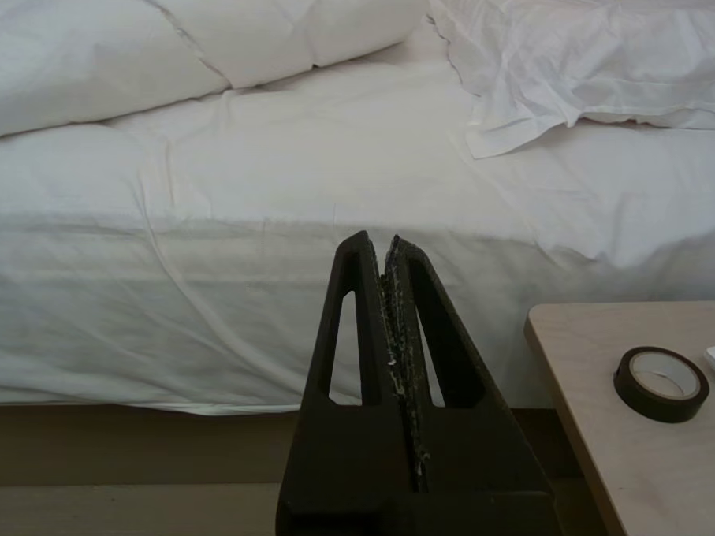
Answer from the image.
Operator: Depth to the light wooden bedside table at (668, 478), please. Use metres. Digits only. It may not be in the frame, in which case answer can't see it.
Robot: 0.316
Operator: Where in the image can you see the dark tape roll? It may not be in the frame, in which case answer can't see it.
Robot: (661, 382)
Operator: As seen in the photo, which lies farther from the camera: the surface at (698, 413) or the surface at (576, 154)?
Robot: surface at (576, 154)
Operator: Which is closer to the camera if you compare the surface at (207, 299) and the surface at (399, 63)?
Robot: surface at (207, 299)
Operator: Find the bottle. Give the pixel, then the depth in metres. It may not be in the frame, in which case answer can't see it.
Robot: can't see it
